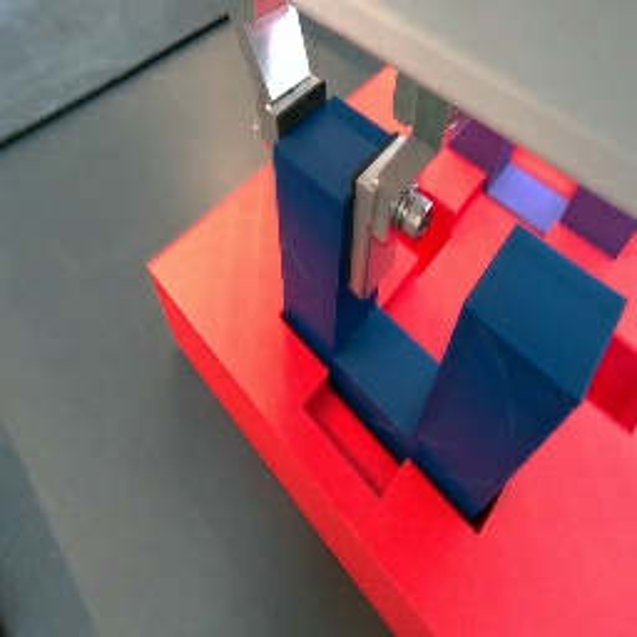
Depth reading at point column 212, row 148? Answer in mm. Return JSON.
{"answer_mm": 315}
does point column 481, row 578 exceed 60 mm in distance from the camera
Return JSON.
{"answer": true}
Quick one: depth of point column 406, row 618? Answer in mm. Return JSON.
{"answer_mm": 140}
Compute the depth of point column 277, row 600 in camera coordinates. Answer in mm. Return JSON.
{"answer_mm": 175}
